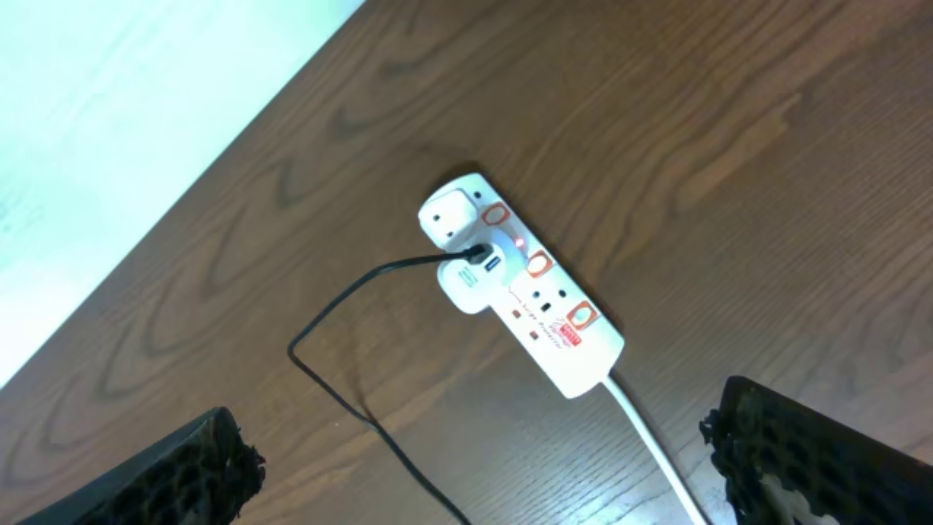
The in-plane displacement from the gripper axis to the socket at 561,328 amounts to 7.9cm right and 13.8cm down.
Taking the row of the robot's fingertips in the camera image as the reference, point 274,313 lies above it.
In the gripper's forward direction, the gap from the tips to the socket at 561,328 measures 25.4cm.
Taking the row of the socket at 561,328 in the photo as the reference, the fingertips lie below it.
